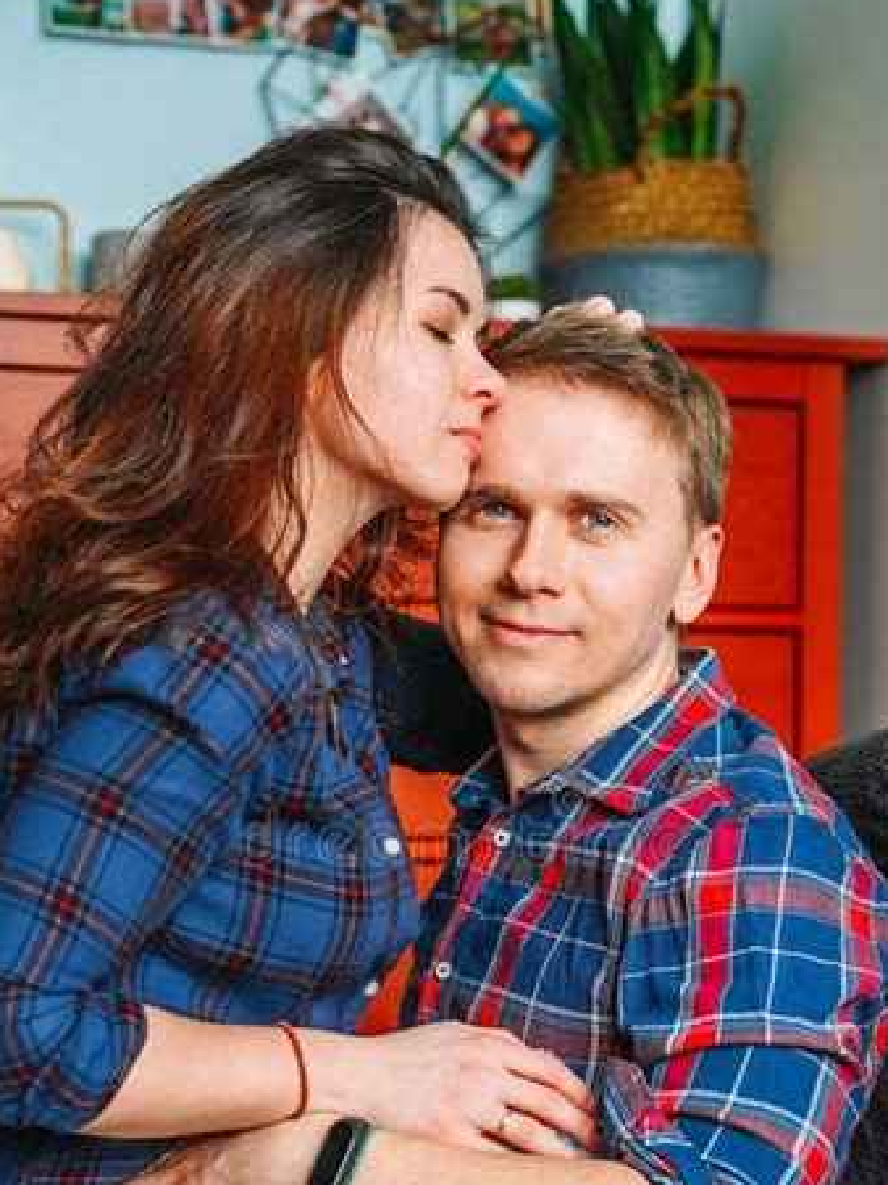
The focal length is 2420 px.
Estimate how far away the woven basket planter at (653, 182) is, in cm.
281.8
